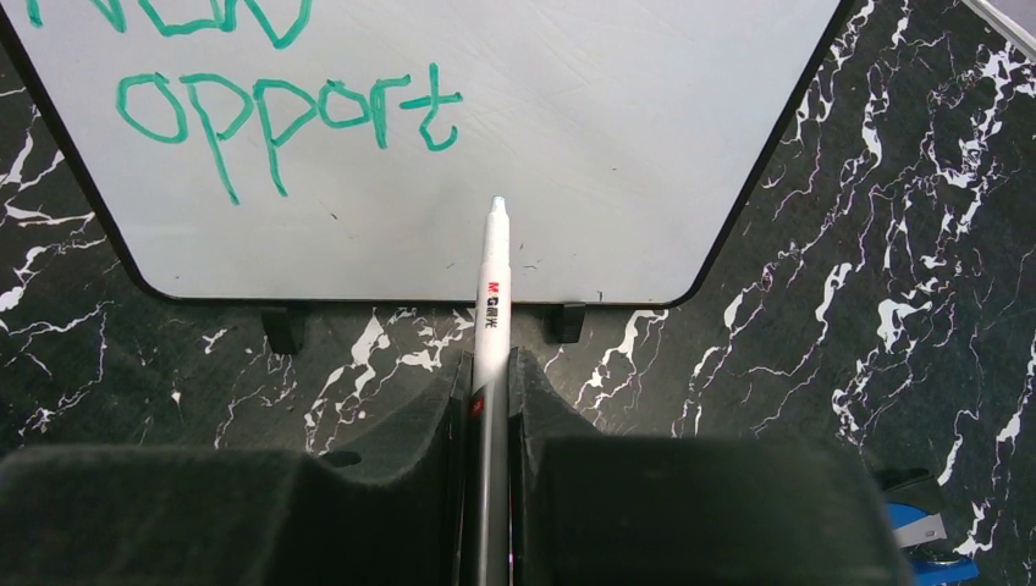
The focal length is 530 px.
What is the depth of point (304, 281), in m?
0.268
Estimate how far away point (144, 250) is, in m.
0.246
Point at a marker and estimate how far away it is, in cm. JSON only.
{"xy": [486, 491], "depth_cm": 10.9}
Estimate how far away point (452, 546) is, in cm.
9.6
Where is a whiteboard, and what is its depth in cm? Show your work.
Position in the image: (303, 133)
Opposite edges: (77, 151), (760, 151)
Apparent size = 760 - 77 = 683 px
Physical size ≈ 28.4 cm
Distance = focal length × physical size / apparent size = 530 × 28.4 / 683 = 22.0 cm
